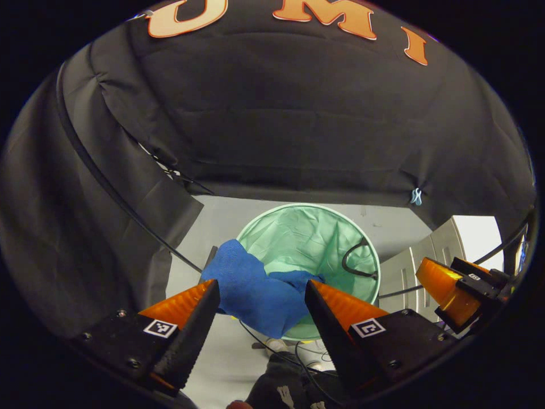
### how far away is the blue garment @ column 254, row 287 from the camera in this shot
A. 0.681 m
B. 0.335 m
B

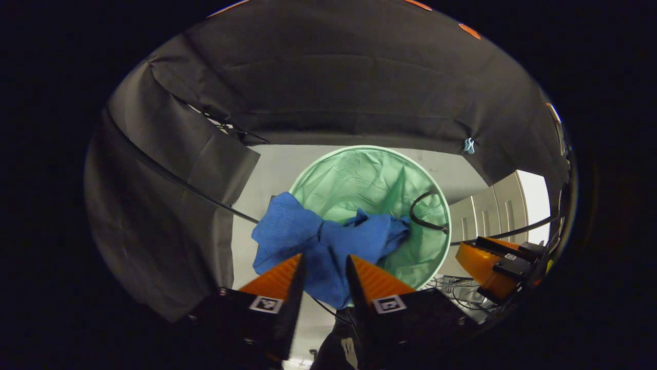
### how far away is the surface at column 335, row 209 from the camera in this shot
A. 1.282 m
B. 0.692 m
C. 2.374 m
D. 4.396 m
B

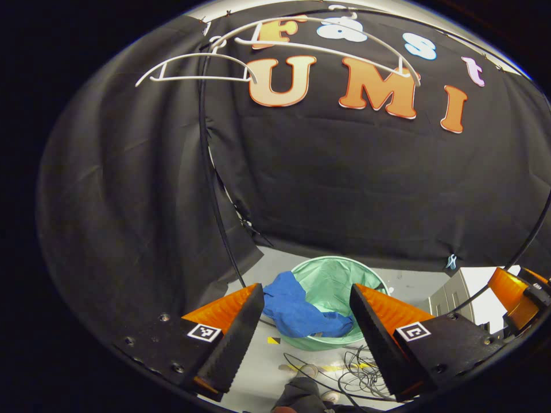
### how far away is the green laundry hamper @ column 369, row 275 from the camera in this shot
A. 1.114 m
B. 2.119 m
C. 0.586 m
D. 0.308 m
C

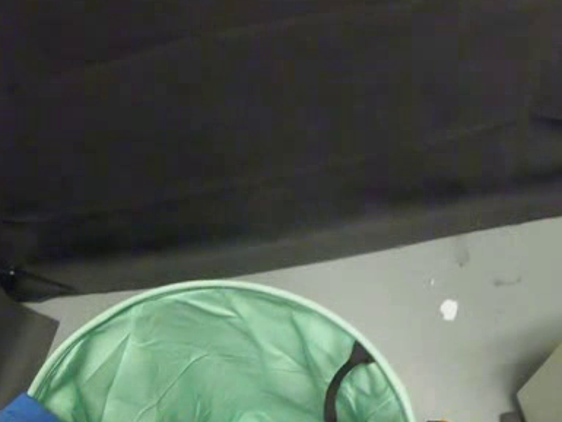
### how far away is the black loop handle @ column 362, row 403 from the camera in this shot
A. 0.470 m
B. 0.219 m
A

